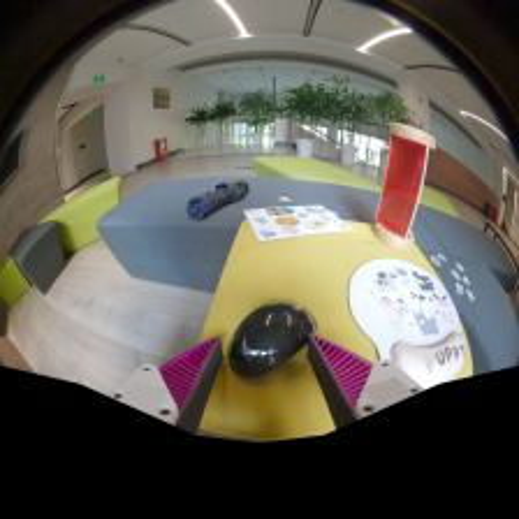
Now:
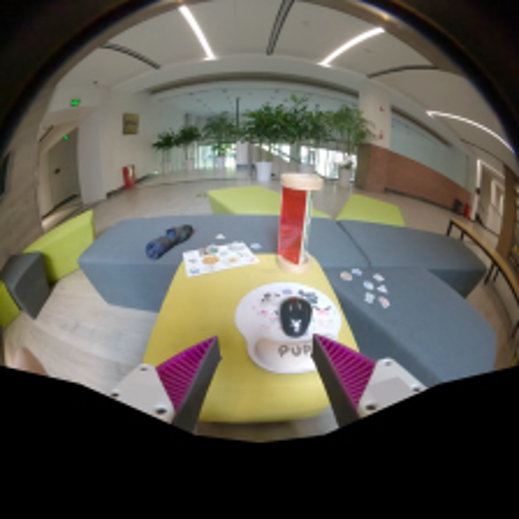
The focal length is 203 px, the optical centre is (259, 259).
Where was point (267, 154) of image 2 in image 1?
[307, 132]
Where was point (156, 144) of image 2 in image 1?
[189, 119]
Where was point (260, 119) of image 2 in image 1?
[302, 96]
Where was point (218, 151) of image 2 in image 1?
[255, 128]
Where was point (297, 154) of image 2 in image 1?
[337, 135]
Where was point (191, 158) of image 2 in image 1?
[226, 134]
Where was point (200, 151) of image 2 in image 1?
[235, 127]
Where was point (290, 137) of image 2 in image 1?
[332, 117]
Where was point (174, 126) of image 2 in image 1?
[209, 101]
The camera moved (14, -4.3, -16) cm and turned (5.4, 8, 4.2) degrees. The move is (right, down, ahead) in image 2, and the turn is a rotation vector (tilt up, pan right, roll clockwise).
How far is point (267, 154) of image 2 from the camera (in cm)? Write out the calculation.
Match in image 1: (307, 132)
Lens distortion: too large to triangulate
Depth ≈ 454.7 cm
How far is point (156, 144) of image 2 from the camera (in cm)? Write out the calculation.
Match in image 1: (189, 119)
Lens distortion: too large to triangulate
Depth ≈ 512.1 cm
